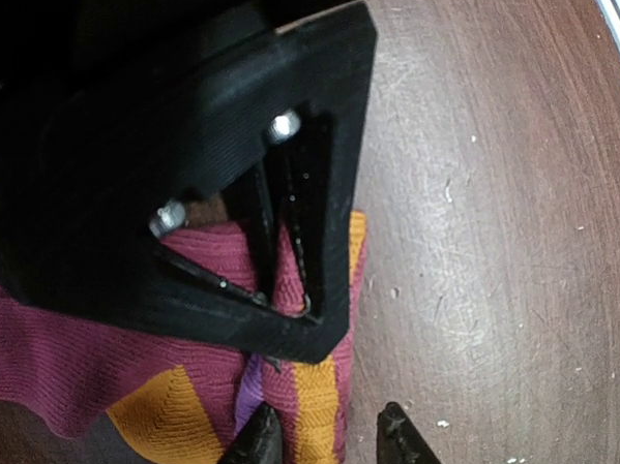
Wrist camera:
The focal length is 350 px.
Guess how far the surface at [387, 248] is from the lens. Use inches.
Around 4.3 in
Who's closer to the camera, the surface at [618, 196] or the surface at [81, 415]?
The surface at [81, 415]
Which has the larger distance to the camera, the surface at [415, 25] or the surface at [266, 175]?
The surface at [415, 25]
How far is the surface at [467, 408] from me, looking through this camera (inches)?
Around 4.4 in
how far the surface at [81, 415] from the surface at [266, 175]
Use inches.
Around 3.7 in
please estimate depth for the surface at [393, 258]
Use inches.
Around 4.3 in
